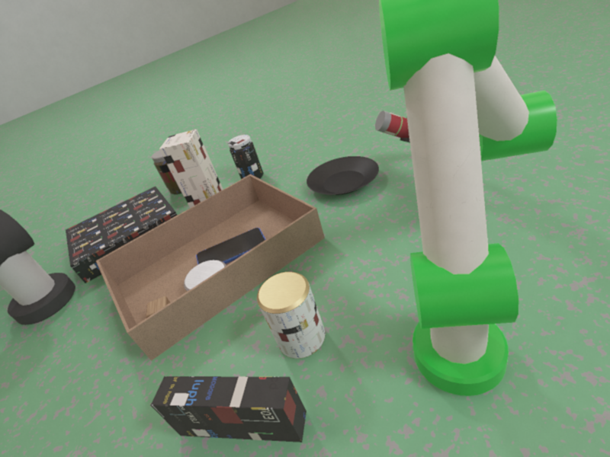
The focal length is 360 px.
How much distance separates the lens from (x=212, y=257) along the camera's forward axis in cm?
76.0

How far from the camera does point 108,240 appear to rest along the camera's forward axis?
0.833 meters

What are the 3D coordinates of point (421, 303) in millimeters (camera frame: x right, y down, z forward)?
(117, 76, 366)

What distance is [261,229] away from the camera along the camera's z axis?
2.660ft

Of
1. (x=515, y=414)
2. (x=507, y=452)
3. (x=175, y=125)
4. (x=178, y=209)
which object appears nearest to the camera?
(x=507, y=452)

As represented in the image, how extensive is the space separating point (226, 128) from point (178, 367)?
1.070 meters

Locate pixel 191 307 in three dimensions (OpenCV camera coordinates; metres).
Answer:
(-0.189, 0.131, 0.603)

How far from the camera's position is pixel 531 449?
376 millimetres

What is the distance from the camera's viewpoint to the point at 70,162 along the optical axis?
62.56 inches

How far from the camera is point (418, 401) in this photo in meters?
0.442

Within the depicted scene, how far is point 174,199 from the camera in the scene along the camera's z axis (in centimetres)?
104.5

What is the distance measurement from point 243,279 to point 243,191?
0.298 meters

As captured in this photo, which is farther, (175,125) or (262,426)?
(175,125)

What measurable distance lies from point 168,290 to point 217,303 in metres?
0.149

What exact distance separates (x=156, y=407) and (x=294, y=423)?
0.546 feet

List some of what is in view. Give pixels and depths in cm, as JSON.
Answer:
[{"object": "can", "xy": [291, 314], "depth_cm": 47.0}, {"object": "jar", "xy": [245, 157], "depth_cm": 95.9}, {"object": "box", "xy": [114, 230], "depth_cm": 86.4}, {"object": "plate", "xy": [342, 175], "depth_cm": 91.1}]

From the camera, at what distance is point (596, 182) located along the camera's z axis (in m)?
0.671

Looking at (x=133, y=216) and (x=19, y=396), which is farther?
(x=133, y=216)
